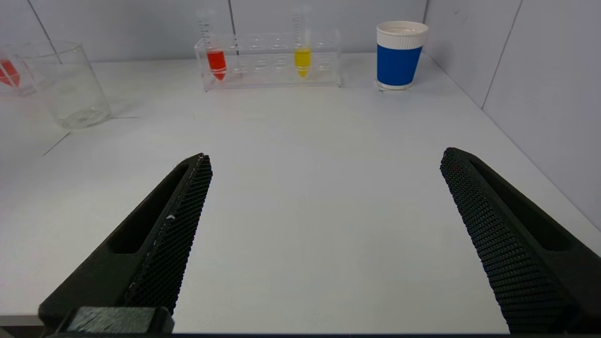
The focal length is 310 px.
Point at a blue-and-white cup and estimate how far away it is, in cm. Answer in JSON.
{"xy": [401, 34], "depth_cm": 44.3}
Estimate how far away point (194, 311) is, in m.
0.222
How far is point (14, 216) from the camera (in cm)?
30.7
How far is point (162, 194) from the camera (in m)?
0.098
